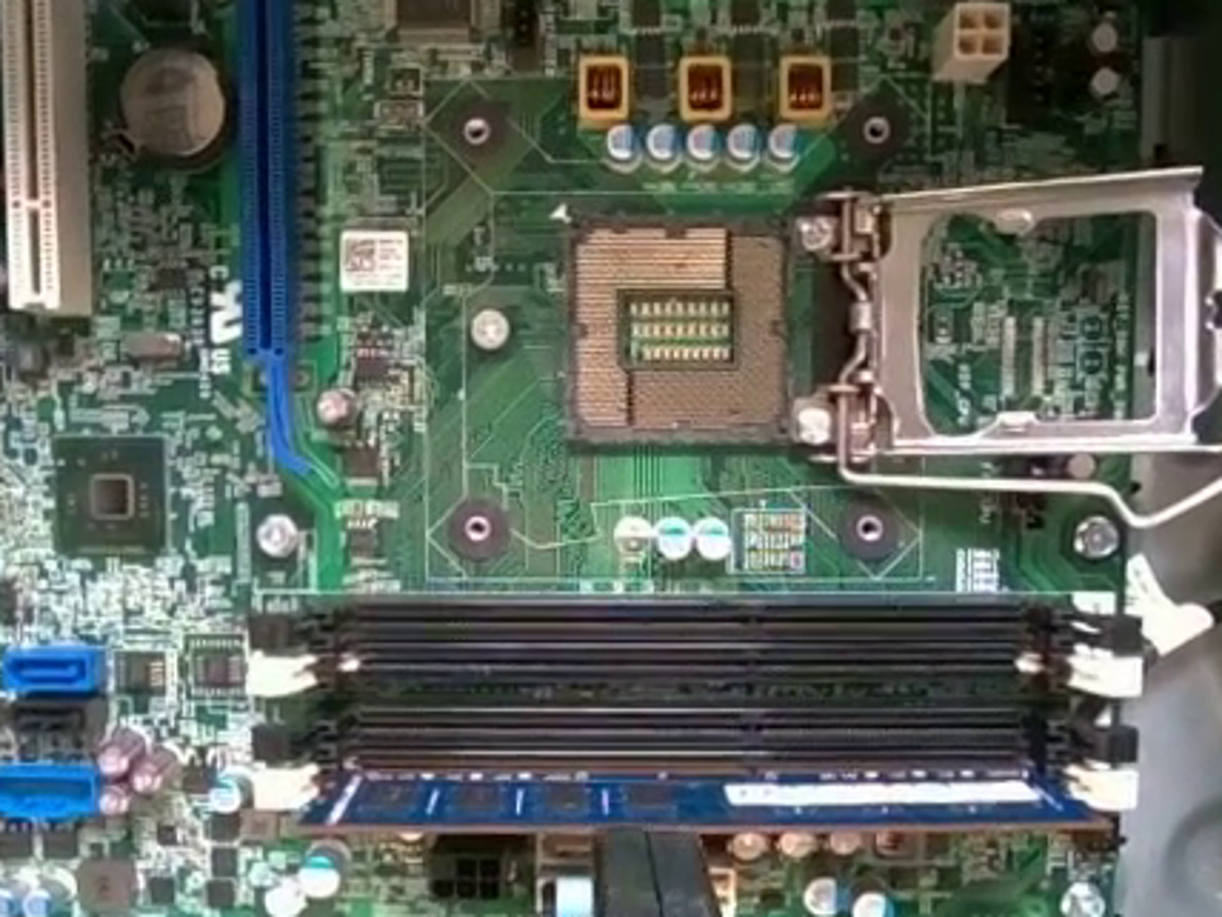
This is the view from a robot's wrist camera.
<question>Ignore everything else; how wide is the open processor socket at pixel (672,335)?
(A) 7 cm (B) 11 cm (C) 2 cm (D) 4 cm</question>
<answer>(D)</answer>
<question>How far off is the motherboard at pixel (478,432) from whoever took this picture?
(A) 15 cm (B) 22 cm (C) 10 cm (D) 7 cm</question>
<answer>(B)</answer>
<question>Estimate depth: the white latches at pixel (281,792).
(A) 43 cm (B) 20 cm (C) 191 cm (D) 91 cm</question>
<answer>(B)</answer>
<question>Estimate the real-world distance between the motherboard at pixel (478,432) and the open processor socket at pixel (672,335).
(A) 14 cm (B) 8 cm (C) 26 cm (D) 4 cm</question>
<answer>(D)</answer>
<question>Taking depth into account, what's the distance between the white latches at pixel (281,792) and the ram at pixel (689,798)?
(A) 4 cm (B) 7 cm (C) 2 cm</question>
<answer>(B)</answer>
